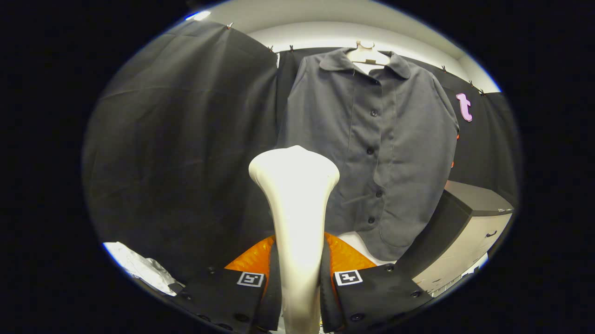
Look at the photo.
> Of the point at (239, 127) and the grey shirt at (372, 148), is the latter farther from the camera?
No
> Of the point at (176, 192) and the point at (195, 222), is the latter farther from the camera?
Yes
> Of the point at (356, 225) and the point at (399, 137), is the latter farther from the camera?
No
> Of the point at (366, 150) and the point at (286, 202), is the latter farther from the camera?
No
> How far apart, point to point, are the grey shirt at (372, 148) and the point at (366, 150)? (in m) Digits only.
0.015
